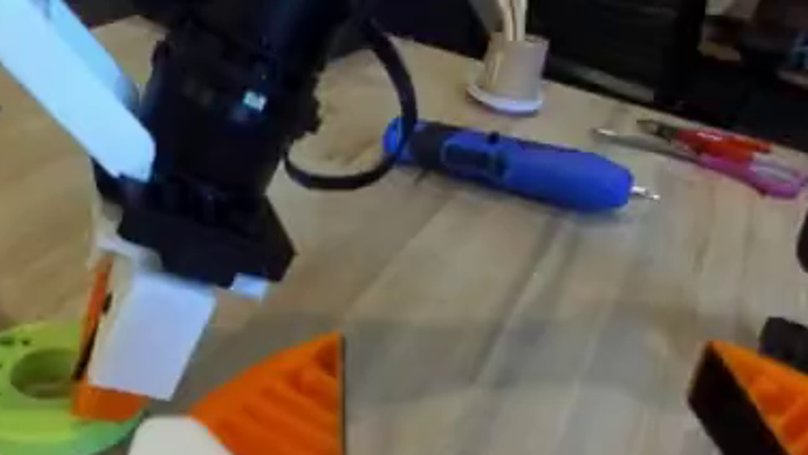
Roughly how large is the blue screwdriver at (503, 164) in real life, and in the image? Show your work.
Actual span ≈ 22.2 cm
Opposite edges: (407, 143), (656, 198)
Apparent span = √((656 − 407)² + (198 − 143)²) = 255 px
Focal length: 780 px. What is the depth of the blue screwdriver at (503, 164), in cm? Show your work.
Depth = focal length × actual span ÷ apparent span = 780 × 22.2 ÷ 255 = 67.9 cm
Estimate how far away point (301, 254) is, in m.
0.537
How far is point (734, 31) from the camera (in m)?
1.651
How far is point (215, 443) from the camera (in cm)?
13.1
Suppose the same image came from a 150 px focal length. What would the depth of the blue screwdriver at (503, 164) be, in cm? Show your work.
Depth = focal length × actual span ÷ apparent span = 150 × 22.2 ÷ 255 = 13.1 cm
